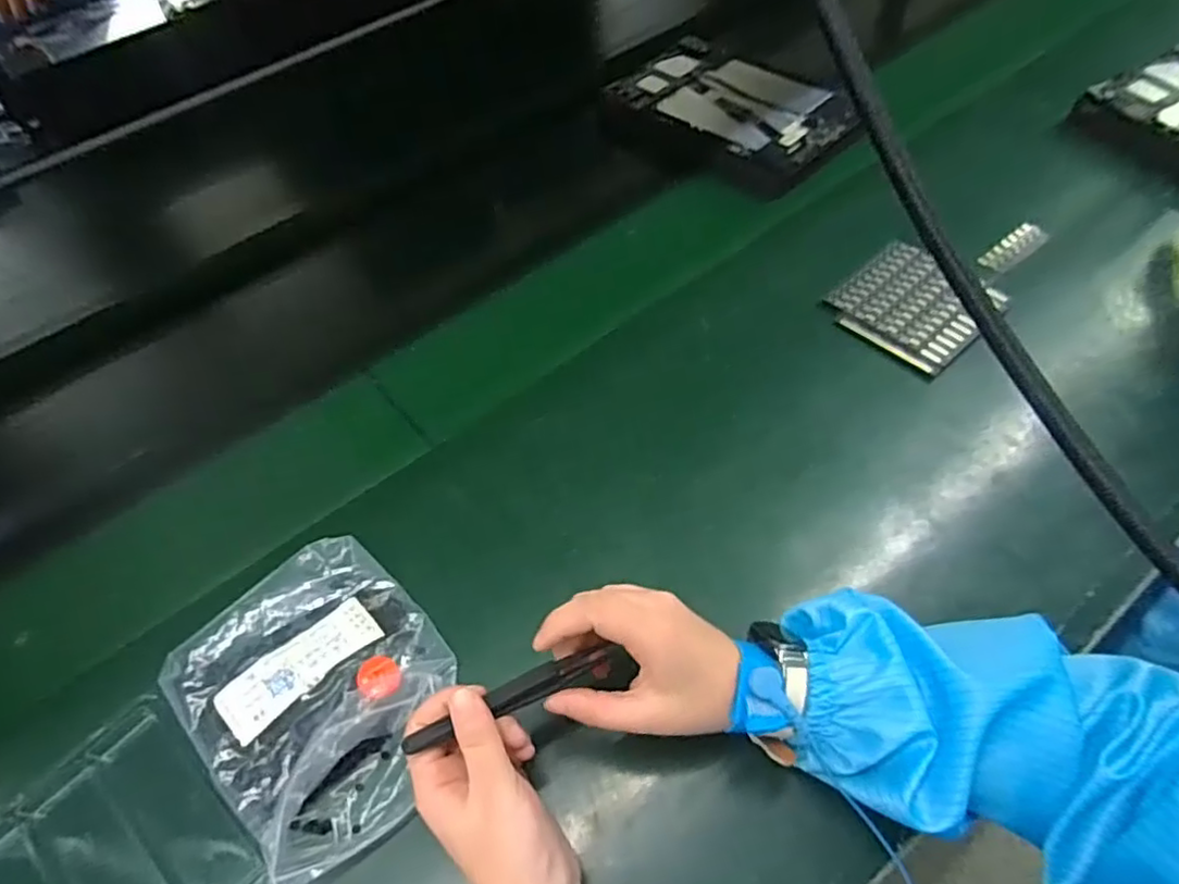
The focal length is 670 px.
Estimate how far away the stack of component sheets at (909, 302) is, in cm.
53.4
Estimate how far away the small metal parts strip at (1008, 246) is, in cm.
56.8
